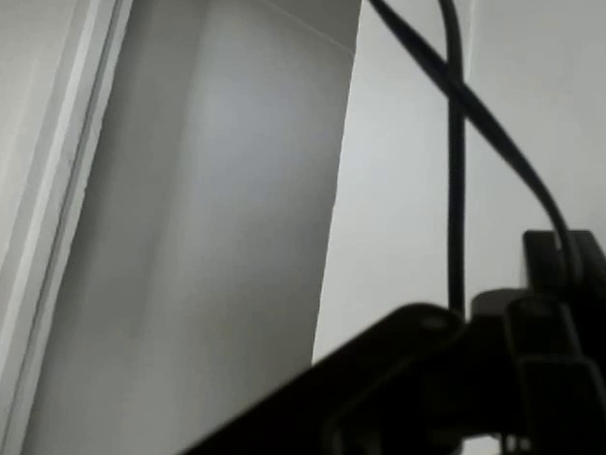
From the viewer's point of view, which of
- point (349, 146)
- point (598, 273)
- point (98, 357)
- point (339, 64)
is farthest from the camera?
point (339, 64)

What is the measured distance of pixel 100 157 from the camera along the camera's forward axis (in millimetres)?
1434

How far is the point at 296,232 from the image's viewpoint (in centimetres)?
170.3

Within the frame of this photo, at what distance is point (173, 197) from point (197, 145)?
134mm

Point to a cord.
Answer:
(496, 133)

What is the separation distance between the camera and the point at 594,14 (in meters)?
0.39

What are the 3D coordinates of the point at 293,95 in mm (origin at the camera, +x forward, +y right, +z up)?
(1766, -22, 325)

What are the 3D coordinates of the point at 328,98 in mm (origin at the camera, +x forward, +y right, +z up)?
(1841, 66, 334)

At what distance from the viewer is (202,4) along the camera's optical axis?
5.367ft

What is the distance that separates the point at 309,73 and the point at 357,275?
4.582ft

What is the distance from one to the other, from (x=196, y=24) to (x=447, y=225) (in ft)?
4.29

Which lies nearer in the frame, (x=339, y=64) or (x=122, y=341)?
(x=122, y=341)

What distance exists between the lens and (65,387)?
4.362ft

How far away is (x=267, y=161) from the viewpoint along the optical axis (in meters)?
1.68

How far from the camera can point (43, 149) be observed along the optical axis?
1240 mm

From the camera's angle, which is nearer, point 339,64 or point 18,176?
point 18,176

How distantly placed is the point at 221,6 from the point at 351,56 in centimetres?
40.0

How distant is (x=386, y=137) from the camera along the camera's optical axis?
1.634ft
